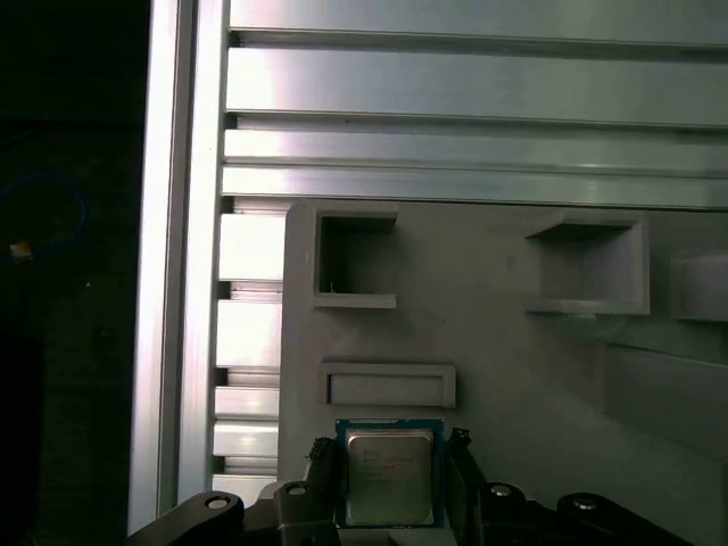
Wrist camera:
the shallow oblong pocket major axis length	57 millimeters
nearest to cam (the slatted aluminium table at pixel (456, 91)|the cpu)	The cpu
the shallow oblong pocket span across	18 millimeters
